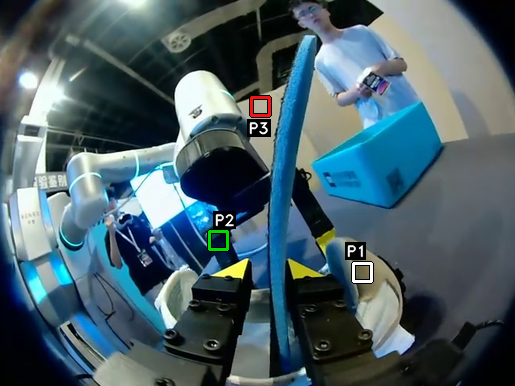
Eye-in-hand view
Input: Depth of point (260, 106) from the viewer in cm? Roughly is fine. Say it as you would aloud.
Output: one hundred eighty-five centimetres
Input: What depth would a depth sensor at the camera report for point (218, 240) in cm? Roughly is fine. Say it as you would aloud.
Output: eighteen centimetres
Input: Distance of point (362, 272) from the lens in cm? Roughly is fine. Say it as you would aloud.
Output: eight centimetres
